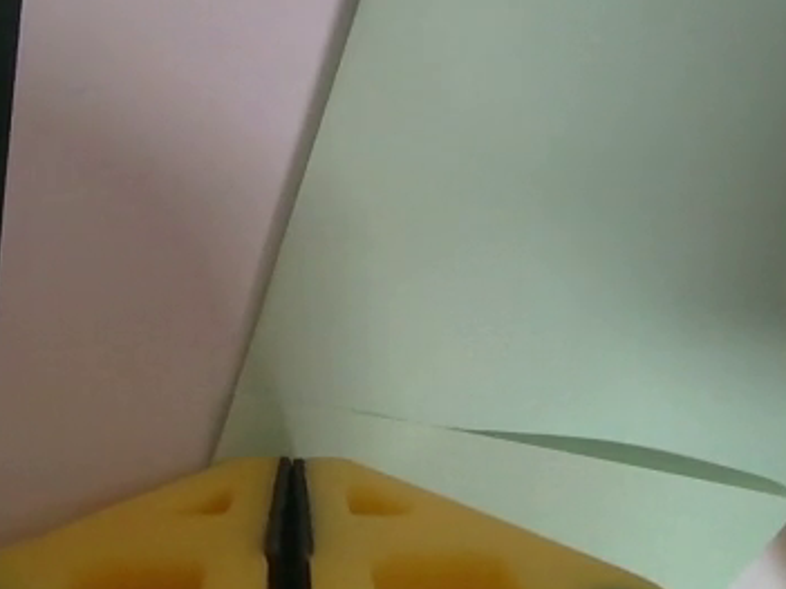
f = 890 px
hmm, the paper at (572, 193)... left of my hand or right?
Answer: right
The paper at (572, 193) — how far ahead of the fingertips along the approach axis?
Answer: 3.2 cm
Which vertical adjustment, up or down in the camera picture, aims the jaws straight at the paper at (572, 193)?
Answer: up
